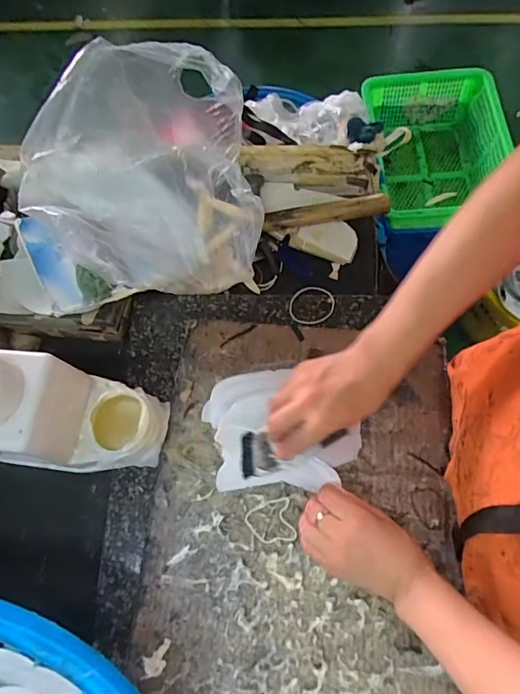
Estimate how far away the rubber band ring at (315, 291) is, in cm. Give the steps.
Edges: (288, 306), (335, 306)
True size ~ 6.2 cm
Size in the image = 335 - 288 = 47 px
Focal length ~ 460 px
Depth = focal length * true size / size in the image = 460 * 6.2 / 47 = 60.7 cm
